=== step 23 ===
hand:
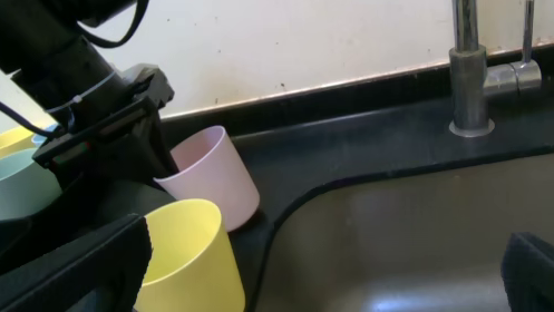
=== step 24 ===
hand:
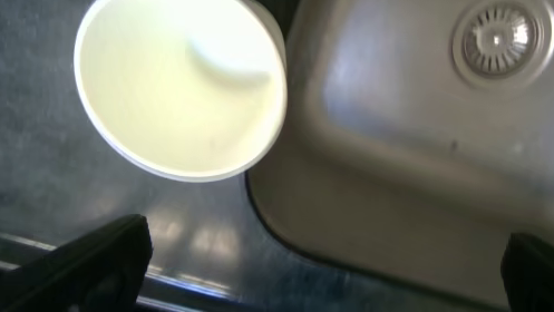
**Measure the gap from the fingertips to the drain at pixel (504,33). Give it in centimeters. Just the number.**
17.6

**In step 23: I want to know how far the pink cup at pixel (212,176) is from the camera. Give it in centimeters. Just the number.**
31.1

